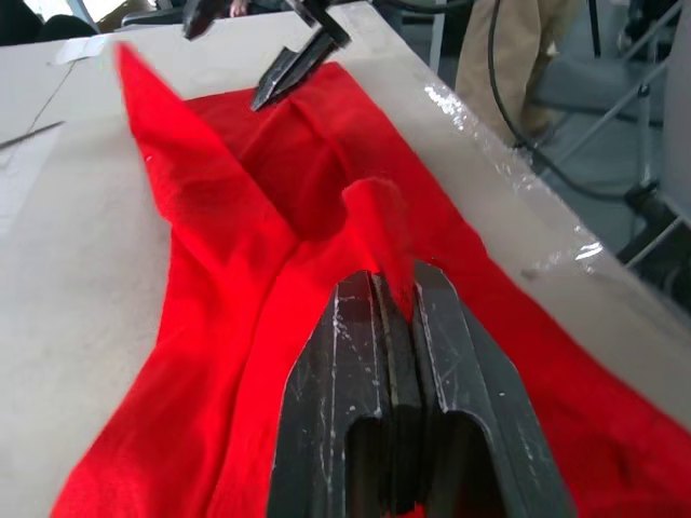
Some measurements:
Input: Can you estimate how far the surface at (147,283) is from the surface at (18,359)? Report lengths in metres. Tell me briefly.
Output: Close to 0.071m.
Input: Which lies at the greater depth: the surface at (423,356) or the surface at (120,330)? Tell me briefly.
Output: The surface at (120,330) is further away.
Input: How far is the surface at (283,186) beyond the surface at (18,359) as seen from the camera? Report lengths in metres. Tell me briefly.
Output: Approximately 0.076m.
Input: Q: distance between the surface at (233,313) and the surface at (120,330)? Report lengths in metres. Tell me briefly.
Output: Straight line: 0.070m.
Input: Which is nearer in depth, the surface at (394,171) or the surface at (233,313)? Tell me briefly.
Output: The surface at (233,313), it seems.
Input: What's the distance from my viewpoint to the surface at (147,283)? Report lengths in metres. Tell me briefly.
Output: 0.245m, roughly.
